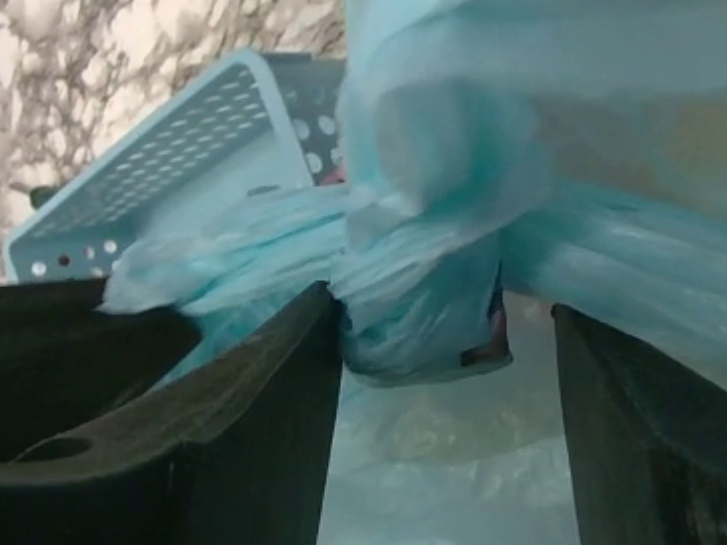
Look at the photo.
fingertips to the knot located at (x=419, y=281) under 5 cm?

yes

